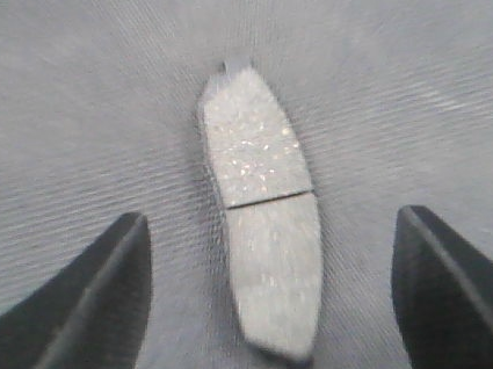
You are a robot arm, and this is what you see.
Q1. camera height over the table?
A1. about 22.0 cm

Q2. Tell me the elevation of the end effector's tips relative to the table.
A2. about 9.7 cm

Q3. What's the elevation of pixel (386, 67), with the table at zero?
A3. about 0.0 cm

